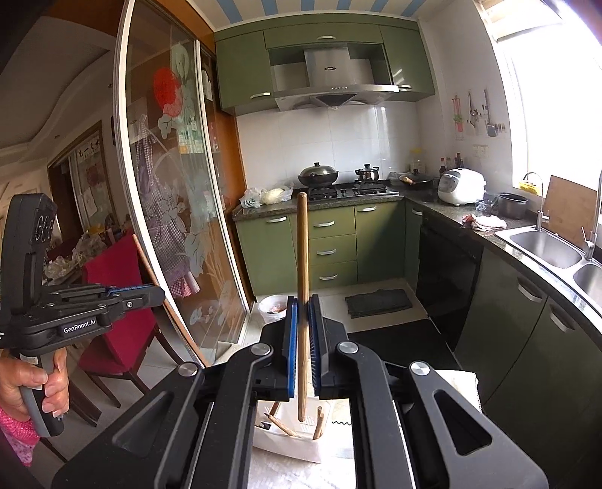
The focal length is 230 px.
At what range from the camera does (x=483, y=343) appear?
0.721 metres

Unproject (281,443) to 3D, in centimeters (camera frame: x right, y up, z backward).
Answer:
(-2.3, -25.3, -22.2)

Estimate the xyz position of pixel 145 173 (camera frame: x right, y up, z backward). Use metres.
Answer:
(-0.576, 0.280, -0.701)

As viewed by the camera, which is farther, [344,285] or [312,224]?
[344,285]

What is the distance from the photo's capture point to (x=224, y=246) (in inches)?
58.89

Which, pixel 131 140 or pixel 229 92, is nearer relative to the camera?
pixel 131 140

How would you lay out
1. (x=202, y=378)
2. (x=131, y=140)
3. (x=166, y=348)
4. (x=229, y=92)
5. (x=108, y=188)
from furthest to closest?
(x=108, y=188)
(x=229, y=92)
(x=166, y=348)
(x=131, y=140)
(x=202, y=378)

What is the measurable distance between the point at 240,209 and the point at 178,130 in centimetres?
87.0

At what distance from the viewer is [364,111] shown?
70.03 inches

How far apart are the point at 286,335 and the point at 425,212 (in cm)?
140.4

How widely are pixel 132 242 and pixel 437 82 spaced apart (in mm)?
2352

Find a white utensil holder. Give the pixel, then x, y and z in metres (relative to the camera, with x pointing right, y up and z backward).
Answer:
(286,446), at (-0.017, -0.263, -0.224)

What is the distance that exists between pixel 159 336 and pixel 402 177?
200.9 centimetres

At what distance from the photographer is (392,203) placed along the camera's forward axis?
154.8cm

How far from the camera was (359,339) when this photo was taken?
137.8 centimetres

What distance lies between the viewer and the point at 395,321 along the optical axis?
1459 millimetres

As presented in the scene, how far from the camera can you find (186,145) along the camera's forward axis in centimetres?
102.8

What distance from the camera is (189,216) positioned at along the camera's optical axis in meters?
1.047
